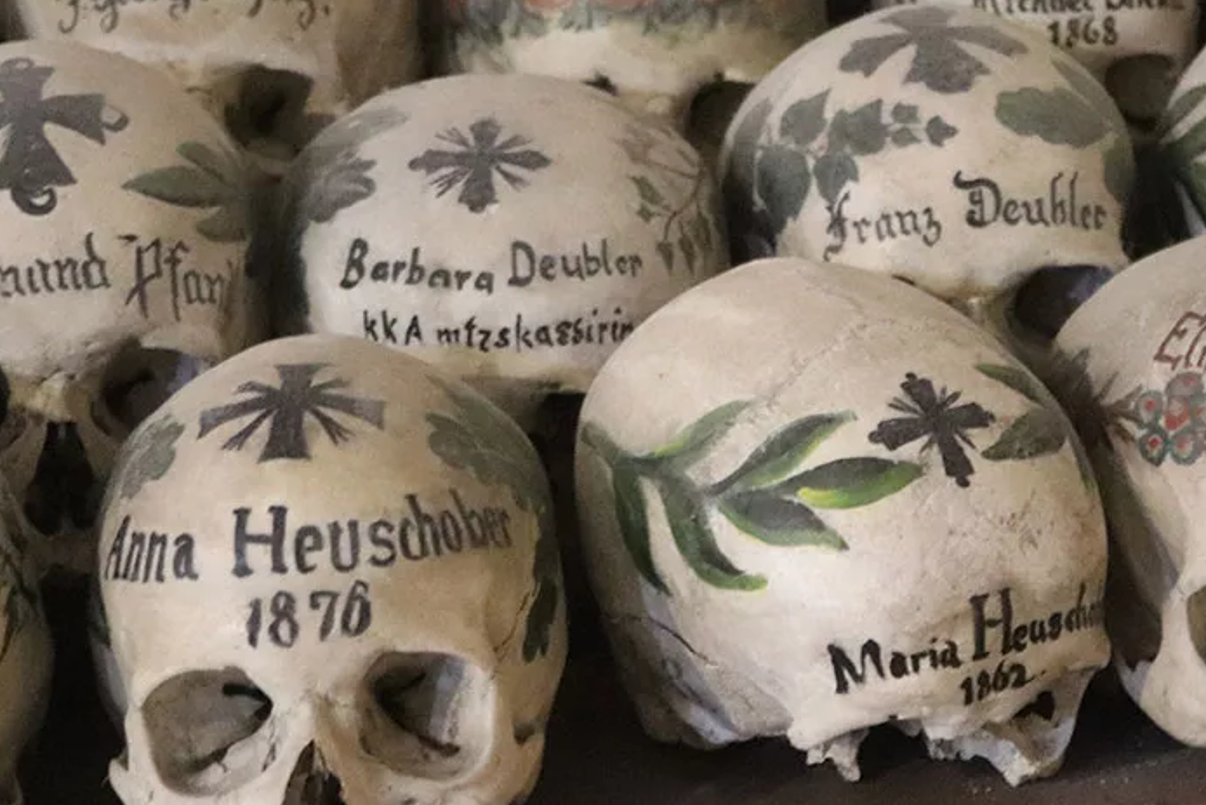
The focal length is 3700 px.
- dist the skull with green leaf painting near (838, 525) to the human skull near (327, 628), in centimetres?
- Roughly 15.0 centimeters.
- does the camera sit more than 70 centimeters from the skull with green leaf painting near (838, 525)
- Yep.
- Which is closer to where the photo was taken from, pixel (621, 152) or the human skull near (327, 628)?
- The human skull near (327, 628).
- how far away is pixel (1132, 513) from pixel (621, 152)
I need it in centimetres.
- Roughly 21.2 centimeters.
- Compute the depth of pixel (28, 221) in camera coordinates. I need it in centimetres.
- Roughly 114.2 centimeters.
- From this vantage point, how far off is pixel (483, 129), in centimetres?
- Roughly 121.2 centimeters.
